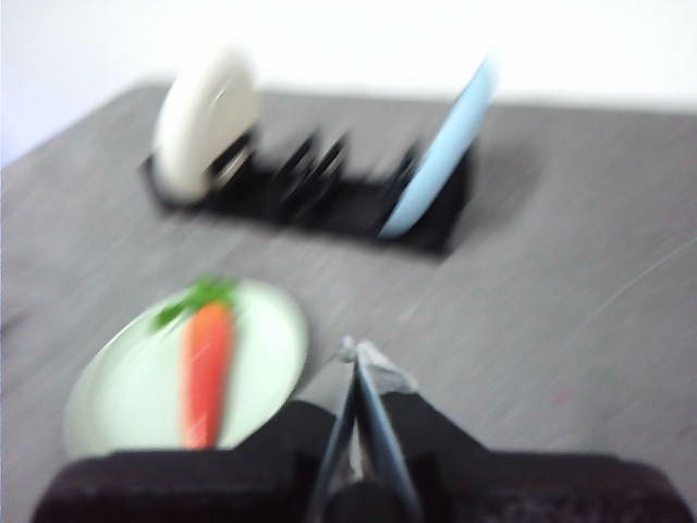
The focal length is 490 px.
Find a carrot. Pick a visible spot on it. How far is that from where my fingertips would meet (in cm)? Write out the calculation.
Where the fingertips would meet: pixel (356, 354), depth ~ 13.4 cm
Carrot: pixel (209, 335), depth ~ 46.5 cm
Ahead = object depth - fingertip depth = 46.5 - 13.4 = 33.1 cm
Right of the fingertips ~ -13.9 cm
Down from the fingertips ~ 4.5 cm
Straight-line distance = sqrt(ahead**2 + right**2 + down**2) = sqrt(33.1**2 + (-13.9)**2 + 4.5**2) = 36.2 cm
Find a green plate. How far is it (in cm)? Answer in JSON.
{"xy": [122, 408], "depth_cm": 44.5}
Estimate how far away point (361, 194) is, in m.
0.631
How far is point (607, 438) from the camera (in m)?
0.371
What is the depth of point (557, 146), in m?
0.675
